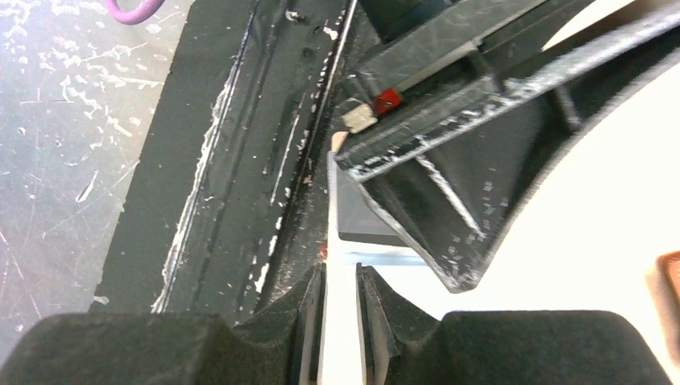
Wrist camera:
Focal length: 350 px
**Question:** Compute the depth of the point at (389, 70) in camera coordinates. Use inches. Number only.
**Answer:** 4.0

**Question:** Compute the depth of the point at (259, 293) in camera coordinates. Use inches. Number only.
**Answer:** 8.7

**Question:** Compute the depth of the point at (605, 178) in camera coordinates. Use inches. Number only.
**Answer:** 7.9

